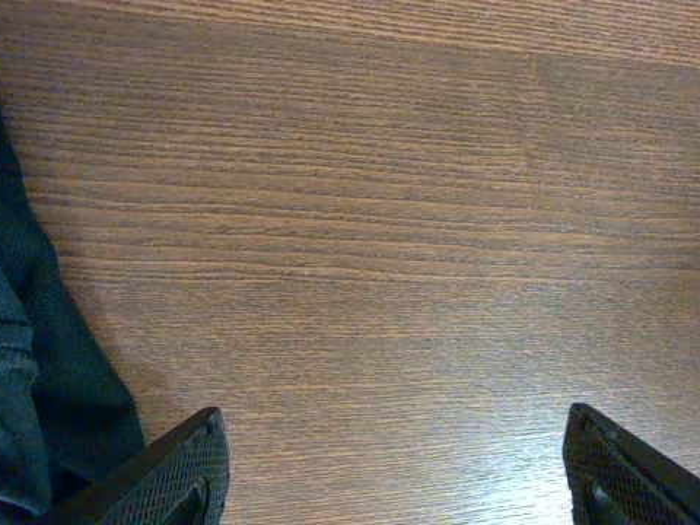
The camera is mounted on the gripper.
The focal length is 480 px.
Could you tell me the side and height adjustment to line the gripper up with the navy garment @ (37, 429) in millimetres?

About 128 mm left and 54 mm down.

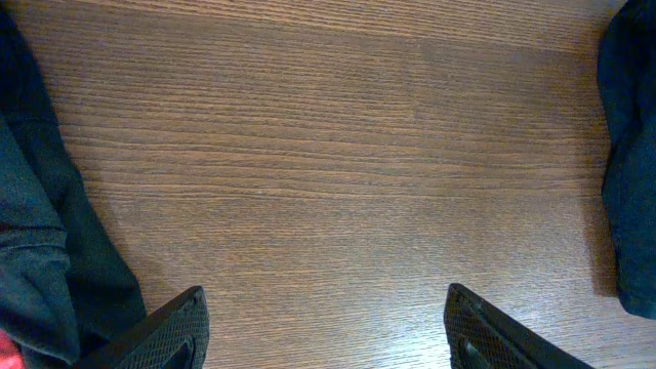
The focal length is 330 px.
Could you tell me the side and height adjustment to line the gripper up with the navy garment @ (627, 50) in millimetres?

About 216 mm right and 55 mm up.

